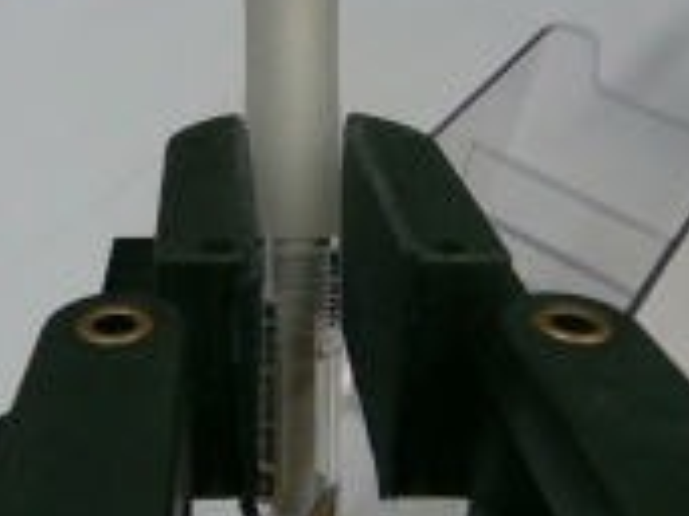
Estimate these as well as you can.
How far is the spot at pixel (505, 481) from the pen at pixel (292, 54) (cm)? 4.8 cm
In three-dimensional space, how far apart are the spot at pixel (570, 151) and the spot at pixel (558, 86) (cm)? 2.1 cm
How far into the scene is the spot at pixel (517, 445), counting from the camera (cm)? 7.6 cm
